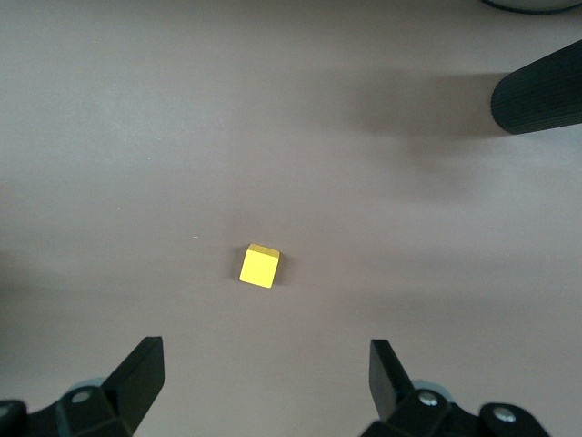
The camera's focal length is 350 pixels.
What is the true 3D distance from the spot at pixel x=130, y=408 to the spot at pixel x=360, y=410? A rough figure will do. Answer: 0.59 m
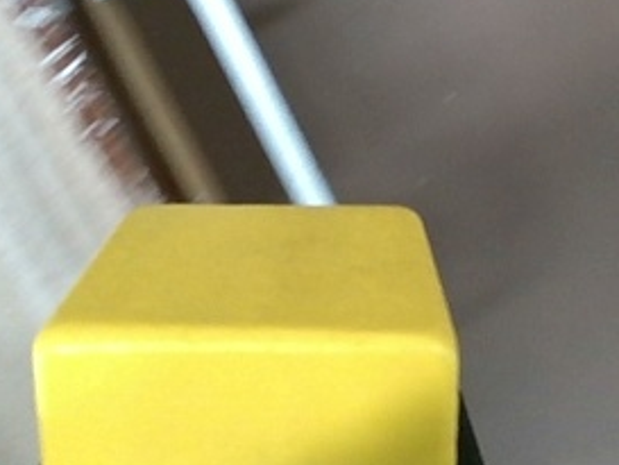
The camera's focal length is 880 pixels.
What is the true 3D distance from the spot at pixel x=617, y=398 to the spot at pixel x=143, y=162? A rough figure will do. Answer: 0.31 m
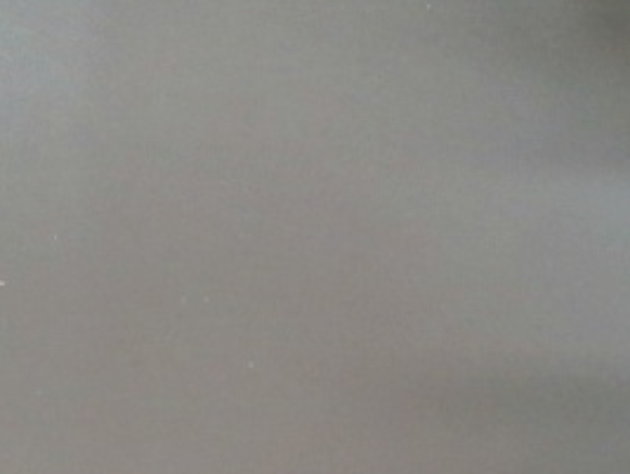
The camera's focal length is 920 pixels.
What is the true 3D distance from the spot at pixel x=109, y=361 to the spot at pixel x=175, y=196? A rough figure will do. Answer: 0.10 m
